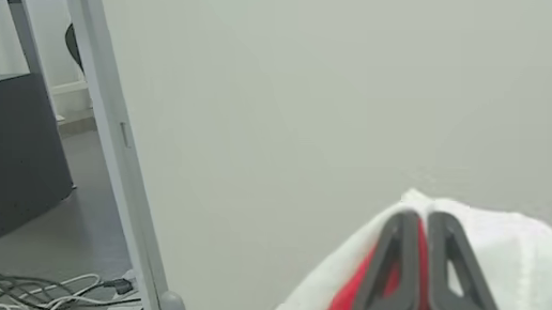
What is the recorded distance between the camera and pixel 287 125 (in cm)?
67.8

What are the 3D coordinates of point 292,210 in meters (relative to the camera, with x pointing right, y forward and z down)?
(0.023, 0.716, 0.072)

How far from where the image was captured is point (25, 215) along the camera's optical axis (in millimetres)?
2013

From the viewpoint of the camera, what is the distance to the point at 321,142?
2.151ft

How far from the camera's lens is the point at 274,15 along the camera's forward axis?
25.13 inches

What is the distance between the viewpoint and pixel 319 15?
0.605 m

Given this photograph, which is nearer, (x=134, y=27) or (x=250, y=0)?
(x=250, y=0)

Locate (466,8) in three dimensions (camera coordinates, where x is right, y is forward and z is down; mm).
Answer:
(188, 507, -151)

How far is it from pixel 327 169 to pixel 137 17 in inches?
12.35

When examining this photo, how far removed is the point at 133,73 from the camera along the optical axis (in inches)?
31.24

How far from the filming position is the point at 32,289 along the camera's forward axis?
1.526 m

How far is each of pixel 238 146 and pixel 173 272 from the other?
0.276m

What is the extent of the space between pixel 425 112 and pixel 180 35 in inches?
13.10

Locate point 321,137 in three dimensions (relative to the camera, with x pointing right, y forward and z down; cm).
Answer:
(5.6, 65.4, -2.3)

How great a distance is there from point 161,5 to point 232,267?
37.0 centimetres

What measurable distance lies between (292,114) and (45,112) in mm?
1622

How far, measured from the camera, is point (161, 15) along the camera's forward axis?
732 millimetres

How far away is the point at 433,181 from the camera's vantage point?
22.92 inches

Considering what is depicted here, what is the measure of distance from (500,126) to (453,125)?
5.3cm
